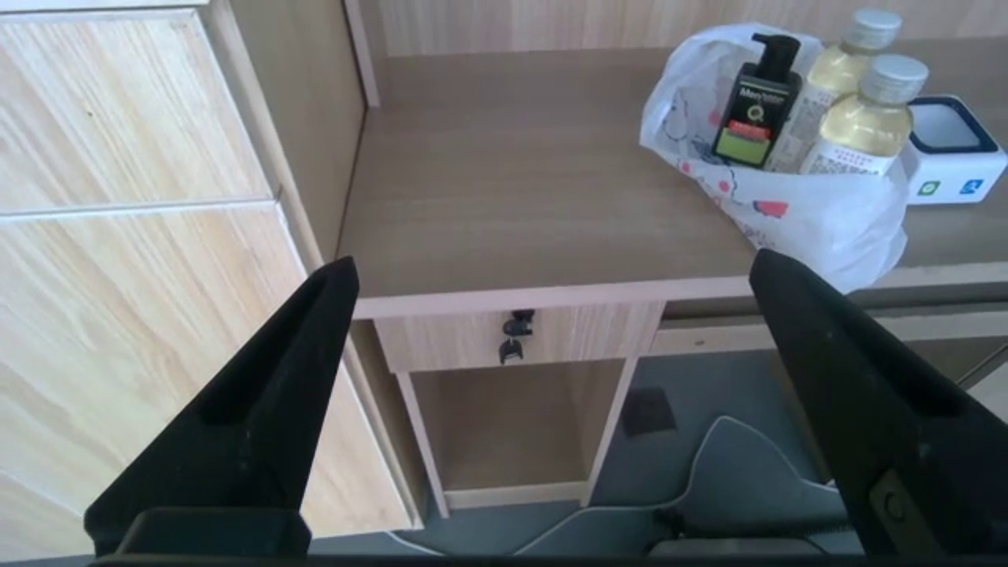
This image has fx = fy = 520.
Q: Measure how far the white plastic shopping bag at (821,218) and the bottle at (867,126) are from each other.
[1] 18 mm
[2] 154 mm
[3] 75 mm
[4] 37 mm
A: [3] 75 mm
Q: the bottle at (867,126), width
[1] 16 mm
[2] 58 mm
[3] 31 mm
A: [2] 58 mm
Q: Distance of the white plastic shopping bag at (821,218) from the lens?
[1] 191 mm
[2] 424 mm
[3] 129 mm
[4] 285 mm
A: [2] 424 mm
